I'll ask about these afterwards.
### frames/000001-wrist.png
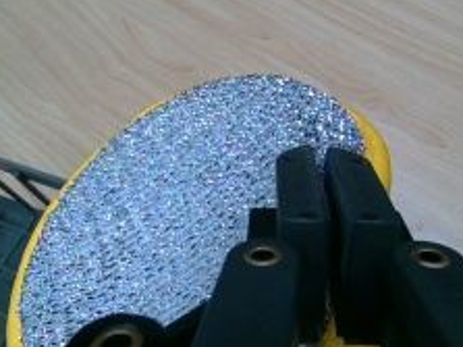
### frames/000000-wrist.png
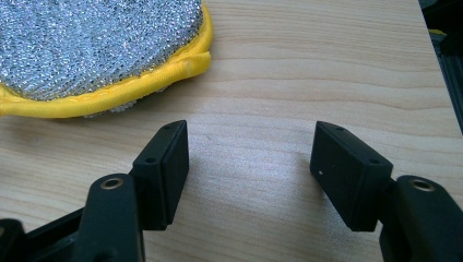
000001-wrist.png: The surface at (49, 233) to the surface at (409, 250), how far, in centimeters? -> 12.3
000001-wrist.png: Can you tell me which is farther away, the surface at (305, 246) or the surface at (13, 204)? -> surface at (13, 204)
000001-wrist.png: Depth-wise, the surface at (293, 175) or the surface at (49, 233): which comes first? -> surface at (293, 175)
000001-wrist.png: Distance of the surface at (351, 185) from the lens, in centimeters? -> 8.8
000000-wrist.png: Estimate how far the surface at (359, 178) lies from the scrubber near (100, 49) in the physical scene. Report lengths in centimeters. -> 11.6
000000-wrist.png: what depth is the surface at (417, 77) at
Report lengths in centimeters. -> 13.5
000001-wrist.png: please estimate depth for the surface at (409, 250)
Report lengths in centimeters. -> 7.2
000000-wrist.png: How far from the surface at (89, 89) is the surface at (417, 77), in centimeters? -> 17.1
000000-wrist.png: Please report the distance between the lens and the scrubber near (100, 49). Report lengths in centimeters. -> 10.8
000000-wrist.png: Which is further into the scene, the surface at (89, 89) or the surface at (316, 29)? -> surface at (316, 29)
